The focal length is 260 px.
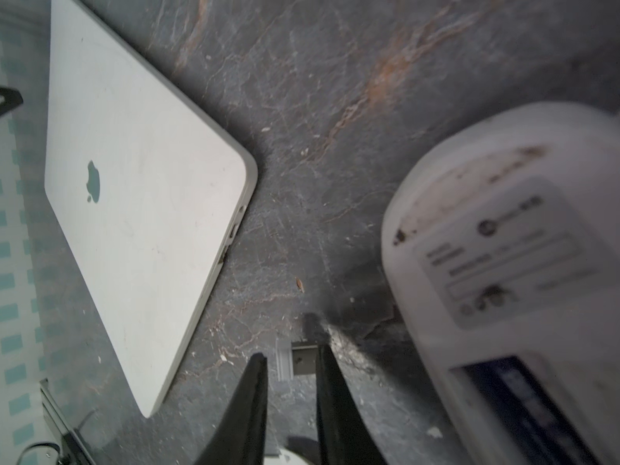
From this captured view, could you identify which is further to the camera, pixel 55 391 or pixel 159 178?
pixel 55 391

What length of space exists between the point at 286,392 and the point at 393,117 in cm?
12.3

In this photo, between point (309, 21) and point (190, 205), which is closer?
point (309, 21)

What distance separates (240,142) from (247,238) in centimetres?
4.6

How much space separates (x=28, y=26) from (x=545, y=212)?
58.6cm

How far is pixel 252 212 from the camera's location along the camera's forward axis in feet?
0.425

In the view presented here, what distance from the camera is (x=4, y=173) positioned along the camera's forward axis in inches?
18.78

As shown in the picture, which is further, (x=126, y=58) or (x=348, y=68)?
(x=126, y=58)

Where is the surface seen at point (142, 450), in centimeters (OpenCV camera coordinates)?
(-16.1, 19.3, 23.9)

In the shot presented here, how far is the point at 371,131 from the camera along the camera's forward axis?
9.4 centimetres

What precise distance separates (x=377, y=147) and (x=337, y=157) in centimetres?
1.6

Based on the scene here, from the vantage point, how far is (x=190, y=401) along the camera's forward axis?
182 mm

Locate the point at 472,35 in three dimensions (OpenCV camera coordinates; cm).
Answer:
(4.6, -5.2, 7.7)

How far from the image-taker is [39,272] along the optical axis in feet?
1.392

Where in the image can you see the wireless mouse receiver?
[302,361]

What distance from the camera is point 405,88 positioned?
0.286 ft

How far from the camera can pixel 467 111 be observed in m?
0.079

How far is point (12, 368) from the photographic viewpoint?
0.480 metres
